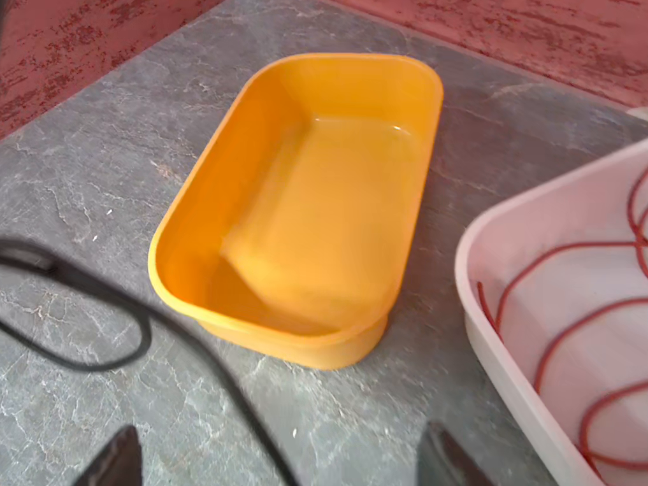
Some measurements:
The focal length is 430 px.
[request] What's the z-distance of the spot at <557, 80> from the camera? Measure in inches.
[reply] It's roughly 17.0 in from the lens.
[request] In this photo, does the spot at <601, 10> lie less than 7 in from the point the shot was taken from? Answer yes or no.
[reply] No
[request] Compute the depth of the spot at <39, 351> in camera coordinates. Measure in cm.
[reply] About 32.1 cm from the camera.
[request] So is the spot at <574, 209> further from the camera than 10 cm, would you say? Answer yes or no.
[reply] Yes
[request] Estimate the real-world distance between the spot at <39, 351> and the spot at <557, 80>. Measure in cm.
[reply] roughly 51.1 cm
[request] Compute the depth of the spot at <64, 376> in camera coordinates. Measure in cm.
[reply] 30.7 cm from the camera.
